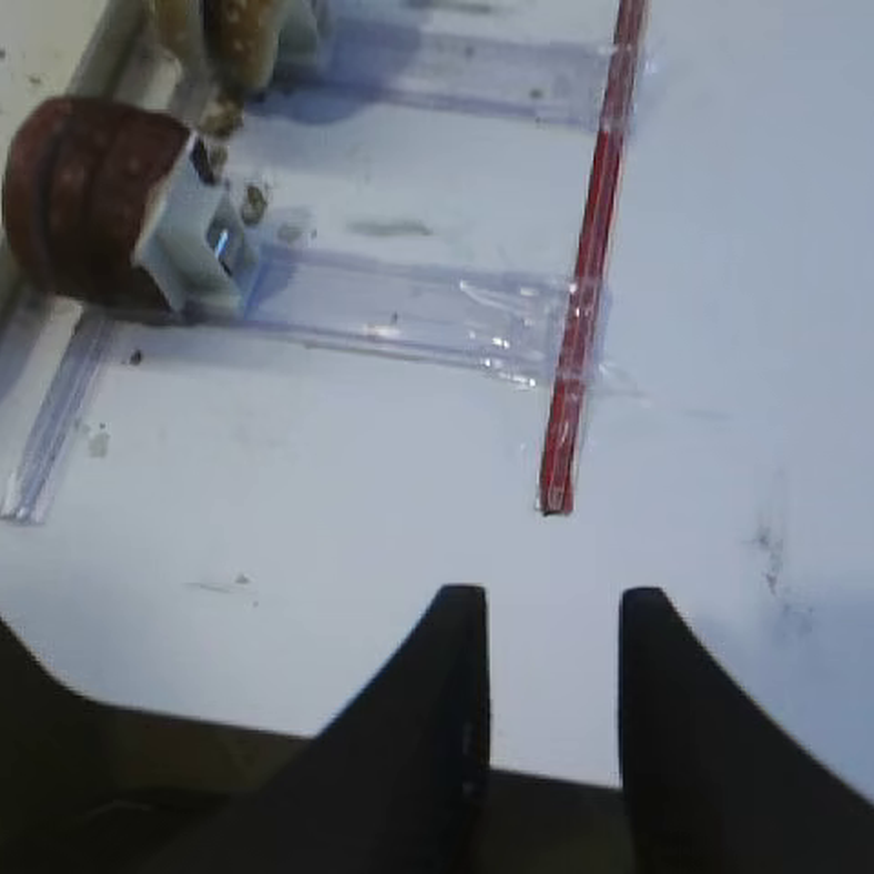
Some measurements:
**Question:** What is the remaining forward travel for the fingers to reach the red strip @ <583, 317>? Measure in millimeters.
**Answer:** 205 millimeters

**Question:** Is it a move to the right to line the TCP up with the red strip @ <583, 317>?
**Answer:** yes

